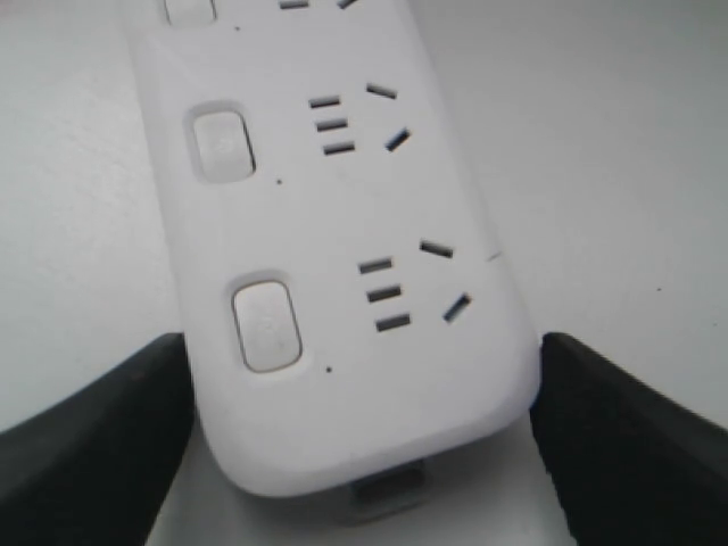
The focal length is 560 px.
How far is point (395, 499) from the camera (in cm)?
12.5
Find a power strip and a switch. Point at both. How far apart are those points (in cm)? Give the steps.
Power strip: pixel (362, 341), depth ≈ 9.9 cm
Switch: pixel (264, 312), depth ≈ 10.0 cm
Offset across the image ≈ 1.8 cm
Depth offset = 10.0 − 9.9 = 0.1 cm
Distance = √(offset across the image² + depth offset²) = √(1.8² + 0.1²) = 1.8 cm
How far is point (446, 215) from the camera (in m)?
0.110
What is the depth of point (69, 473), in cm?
7.2
